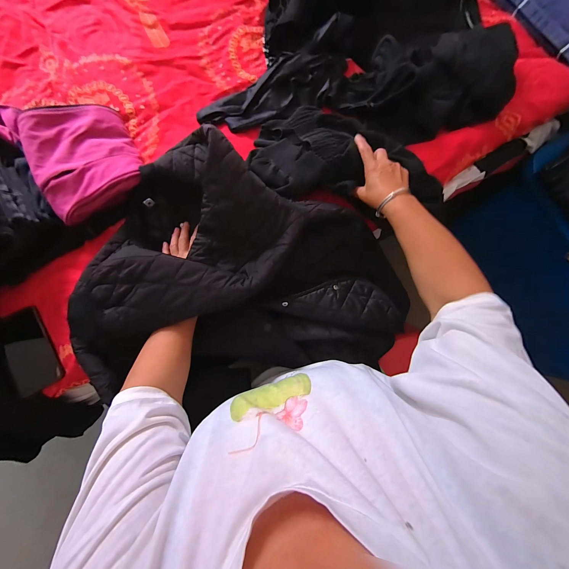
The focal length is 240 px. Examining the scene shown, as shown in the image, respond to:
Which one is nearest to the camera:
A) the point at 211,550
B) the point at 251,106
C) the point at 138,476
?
the point at 211,550

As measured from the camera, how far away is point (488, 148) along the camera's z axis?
0.538 m

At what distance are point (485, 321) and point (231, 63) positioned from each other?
0.790 m

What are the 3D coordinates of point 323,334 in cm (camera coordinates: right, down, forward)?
(7.5, 9.6, 46.2)

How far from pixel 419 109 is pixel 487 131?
0.550 ft

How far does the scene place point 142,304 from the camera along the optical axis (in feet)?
1.252

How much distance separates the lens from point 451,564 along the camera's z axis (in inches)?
5.39

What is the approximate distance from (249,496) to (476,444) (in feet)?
0.568

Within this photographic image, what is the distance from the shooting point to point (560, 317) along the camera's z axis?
66.6 centimetres

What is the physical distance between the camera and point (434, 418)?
0.691ft

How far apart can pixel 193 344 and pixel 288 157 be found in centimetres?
39.9

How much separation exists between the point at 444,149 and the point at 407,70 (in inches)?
6.68

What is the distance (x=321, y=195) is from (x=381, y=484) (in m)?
0.437

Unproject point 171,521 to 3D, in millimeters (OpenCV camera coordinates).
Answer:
(-90, 189, 194)

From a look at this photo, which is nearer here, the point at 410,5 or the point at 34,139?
the point at 34,139

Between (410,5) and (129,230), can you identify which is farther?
(410,5)

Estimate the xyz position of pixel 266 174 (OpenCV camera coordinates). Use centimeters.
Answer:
(-3.5, -21.0, 46.3)

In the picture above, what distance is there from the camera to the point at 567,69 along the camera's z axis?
515mm

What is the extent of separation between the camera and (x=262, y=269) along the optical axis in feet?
1.408

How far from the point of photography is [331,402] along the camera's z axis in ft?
0.888

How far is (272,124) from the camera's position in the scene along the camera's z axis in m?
0.532

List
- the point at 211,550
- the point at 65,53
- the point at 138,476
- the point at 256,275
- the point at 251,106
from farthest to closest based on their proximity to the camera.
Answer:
the point at 65,53
the point at 251,106
the point at 256,275
the point at 138,476
the point at 211,550

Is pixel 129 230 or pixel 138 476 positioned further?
pixel 129 230
